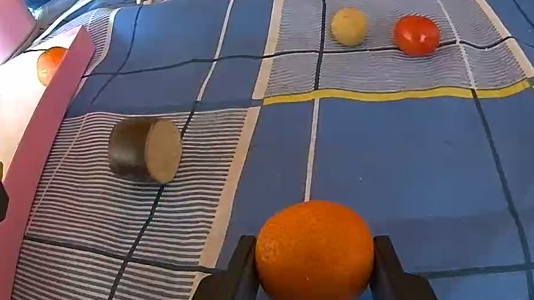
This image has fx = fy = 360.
> Suppose a depth sensor's output is colored so far things are bright and near things are dark. Which of the yellowish fruit at x=348, y=26 or the orange at x=314, y=255 shows up darker?
The orange.
> Which direction, right or left in the image, do you nudge the orange at x=314, y=255 to move it farther from the tomato at x=416, y=34?
Left.
> To drag a selection box from the center of the yellowish fruit at x=348, y=26 to the center of the orange at x=314, y=255 in top-origin pixel coordinates, would the y displacement be negative or positive?
Positive.
> Rotating the image by a full turn, which half holds the tomato at x=416, y=34, left or right?
Right.
> Under the rule 'ignore the orange at x=314, y=255 unless it is the nearer of it and the yellowish fruit at x=348, y=26 to the lens', is the orange at x=314, y=255 ignored?
No.
> A puck slides from the yellowish fruit at x=348, y=26 horizontally toward the right border of the image. Will it go over the image's central vertical line?
No.
